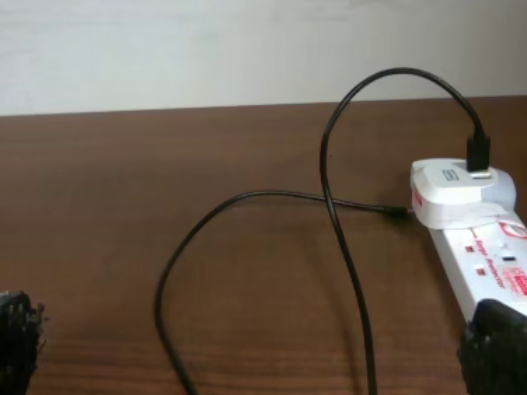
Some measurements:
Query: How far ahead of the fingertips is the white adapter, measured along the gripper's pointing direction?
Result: around 17.2 cm
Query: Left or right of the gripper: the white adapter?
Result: right
